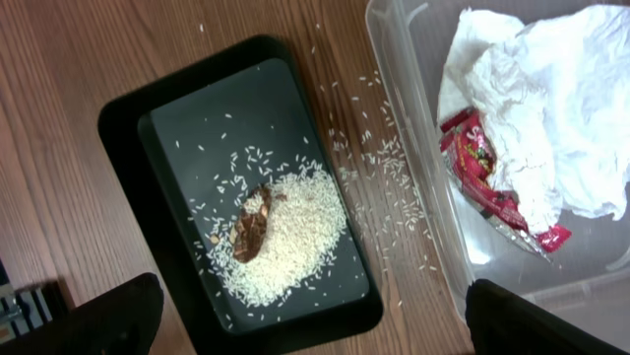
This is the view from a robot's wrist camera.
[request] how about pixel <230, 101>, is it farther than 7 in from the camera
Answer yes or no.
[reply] yes
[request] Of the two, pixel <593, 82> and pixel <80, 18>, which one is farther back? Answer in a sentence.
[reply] For pixel <593, 82> versus pixel <80, 18>, the deeper object is pixel <80, 18>.
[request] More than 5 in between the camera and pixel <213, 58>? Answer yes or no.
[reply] yes
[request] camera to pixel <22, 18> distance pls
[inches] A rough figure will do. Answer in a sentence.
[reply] Pixel <22, 18> sits 12 in from the camera.
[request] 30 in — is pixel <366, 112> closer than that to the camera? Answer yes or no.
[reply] yes
